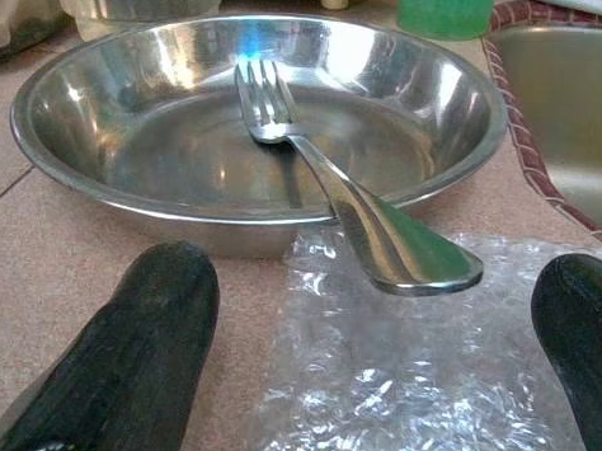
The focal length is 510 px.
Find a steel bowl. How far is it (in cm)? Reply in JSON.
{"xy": [130, 118], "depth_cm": 20.6}
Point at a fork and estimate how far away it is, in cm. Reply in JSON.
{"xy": [404, 255], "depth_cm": 9.5}
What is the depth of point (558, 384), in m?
0.10
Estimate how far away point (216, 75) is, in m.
0.23
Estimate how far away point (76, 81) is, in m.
0.19
